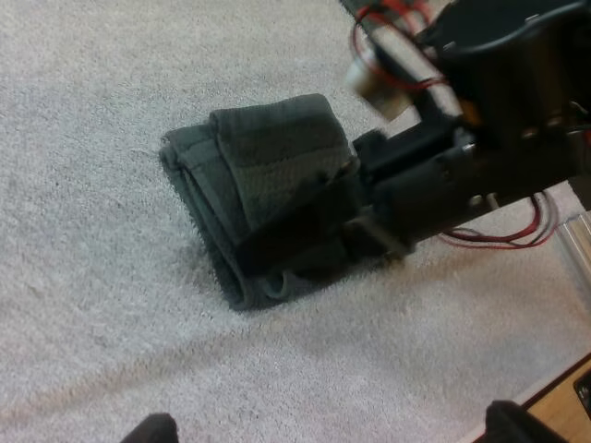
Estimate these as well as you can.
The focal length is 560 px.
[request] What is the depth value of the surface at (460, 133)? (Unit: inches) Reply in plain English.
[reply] From the viewpoint of this photo, the surface at (460, 133) is 10.8in away.
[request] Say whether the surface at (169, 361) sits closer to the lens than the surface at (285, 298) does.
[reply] yes
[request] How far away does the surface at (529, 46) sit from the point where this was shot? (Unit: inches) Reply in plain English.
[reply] From where the picture was taken, the surface at (529, 46) is about 8.9in away.
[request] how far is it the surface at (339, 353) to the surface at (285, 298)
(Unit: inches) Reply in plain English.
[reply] The actual distance between the surface at (339, 353) and the surface at (285, 298) is close to 2.1in.
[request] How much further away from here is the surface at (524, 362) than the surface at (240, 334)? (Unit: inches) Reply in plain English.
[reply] With the surface at (240, 334) set to zero depth, the surface at (524, 362) sits at 4.7in.
